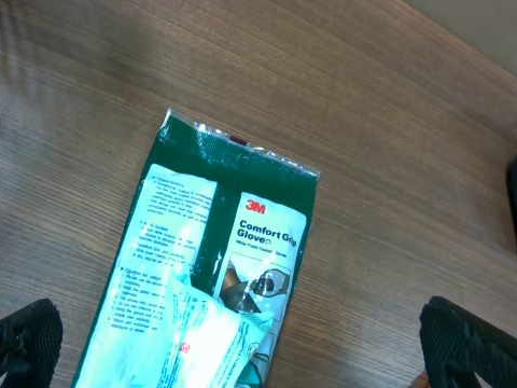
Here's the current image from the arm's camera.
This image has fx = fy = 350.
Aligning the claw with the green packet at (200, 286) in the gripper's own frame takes 3 centimeters to the left and 9 centimeters down.
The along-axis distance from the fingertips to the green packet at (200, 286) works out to 12 centimeters.
